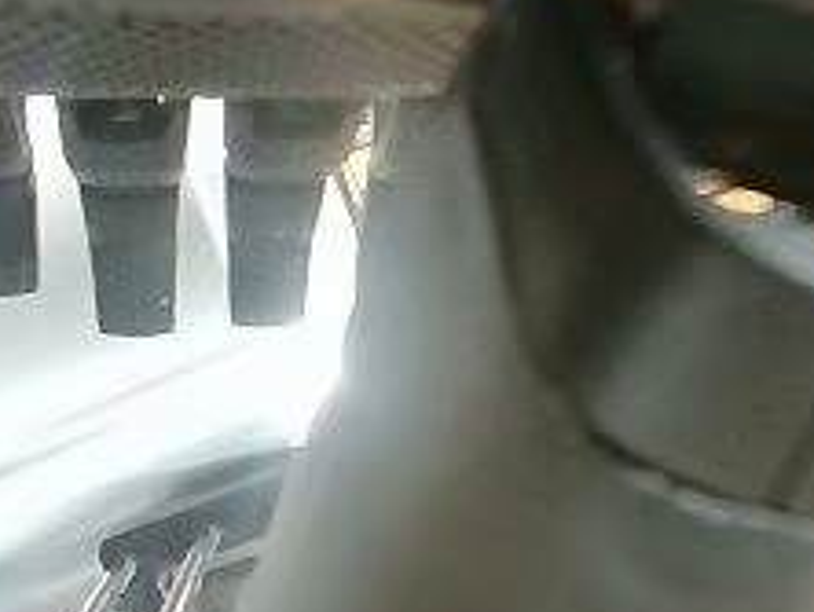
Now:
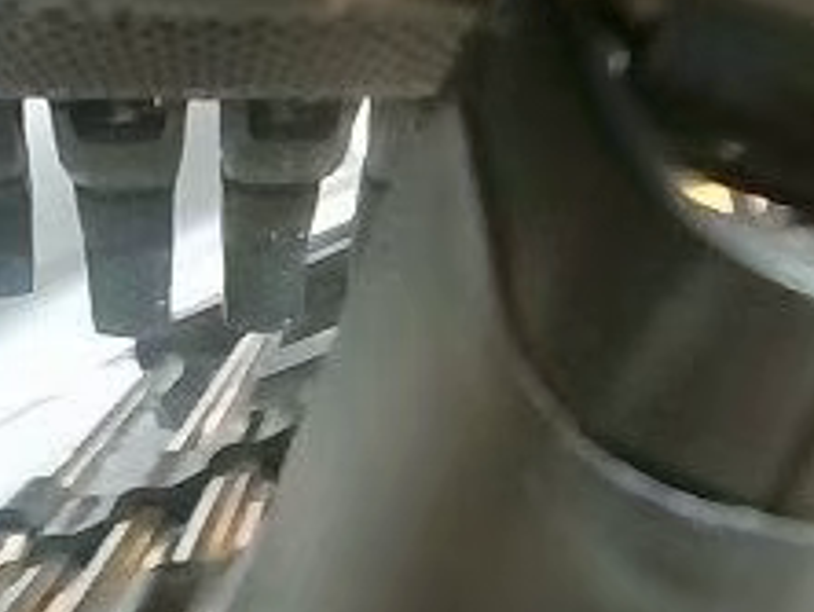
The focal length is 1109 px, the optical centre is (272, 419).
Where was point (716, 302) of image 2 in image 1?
on the gripper
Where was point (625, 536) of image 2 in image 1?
on the gripper
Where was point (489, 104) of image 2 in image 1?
on the gripper
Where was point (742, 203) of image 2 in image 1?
on the gripper
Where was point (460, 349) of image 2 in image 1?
on the gripper
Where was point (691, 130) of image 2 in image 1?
on the gripper
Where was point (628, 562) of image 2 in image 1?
on the gripper
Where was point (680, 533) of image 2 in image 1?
on the gripper
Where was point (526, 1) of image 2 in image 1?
on the gripper
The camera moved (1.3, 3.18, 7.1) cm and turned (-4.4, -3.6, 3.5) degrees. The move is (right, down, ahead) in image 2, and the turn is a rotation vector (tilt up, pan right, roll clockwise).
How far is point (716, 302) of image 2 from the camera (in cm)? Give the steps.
Match in image 1: it moves with the camera, so can't triangulate
Depth by eye ~ 4.4 cm
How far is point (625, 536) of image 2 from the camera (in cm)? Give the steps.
Match in image 1: it moves with the camera, so can't triangulate
Depth by eye ~ 4.9 cm
